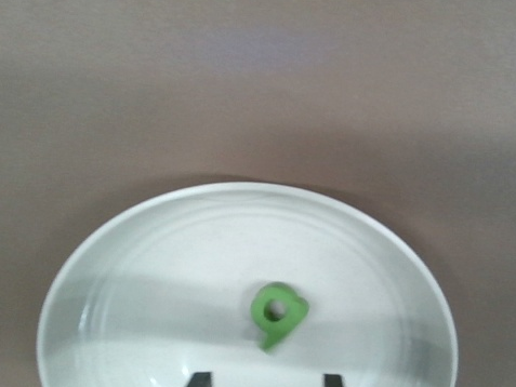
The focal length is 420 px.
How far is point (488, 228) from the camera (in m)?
0.200
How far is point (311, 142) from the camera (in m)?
0.183
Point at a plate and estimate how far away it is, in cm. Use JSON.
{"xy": [146, 309], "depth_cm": 20.6}
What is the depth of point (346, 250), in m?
0.195
